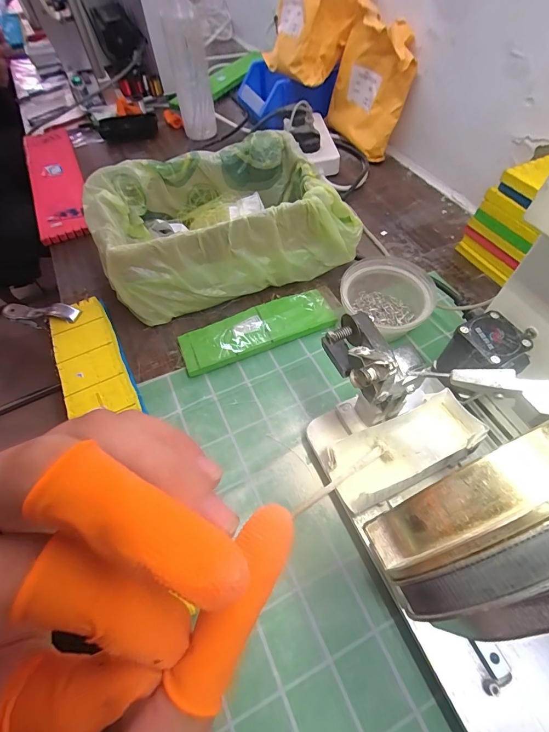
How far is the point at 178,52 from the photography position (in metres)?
0.500

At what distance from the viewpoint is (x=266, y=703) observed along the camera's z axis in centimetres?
23.1

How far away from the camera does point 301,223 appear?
0.378 metres

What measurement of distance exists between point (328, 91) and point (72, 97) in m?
0.529

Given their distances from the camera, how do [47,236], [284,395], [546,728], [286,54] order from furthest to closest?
[286,54] > [47,236] > [284,395] > [546,728]

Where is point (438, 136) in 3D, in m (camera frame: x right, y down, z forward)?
(0.252, -0.353, 0.523)

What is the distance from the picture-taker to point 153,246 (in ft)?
1.130

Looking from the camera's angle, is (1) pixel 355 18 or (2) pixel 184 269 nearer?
(2) pixel 184 269

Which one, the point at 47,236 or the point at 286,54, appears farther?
the point at 286,54

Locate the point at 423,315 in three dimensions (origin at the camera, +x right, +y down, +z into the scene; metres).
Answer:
(0.153, -0.052, 0.349)

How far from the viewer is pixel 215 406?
35.0 cm

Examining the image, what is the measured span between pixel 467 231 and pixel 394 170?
0.213 m

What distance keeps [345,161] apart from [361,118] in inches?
2.79

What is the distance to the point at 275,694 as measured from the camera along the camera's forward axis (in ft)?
0.767

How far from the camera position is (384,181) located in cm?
55.9

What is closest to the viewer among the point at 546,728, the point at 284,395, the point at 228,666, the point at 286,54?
the point at 228,666

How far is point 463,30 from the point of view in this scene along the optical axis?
1.386 feet

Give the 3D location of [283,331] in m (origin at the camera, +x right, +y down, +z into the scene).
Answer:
(0.010, -0.040, 0.389)

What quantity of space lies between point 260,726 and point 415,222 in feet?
1.884

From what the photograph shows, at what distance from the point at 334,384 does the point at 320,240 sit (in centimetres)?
17.1

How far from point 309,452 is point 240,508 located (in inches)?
3.14

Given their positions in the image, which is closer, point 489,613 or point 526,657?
point 489,613

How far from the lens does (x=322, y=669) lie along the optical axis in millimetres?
240
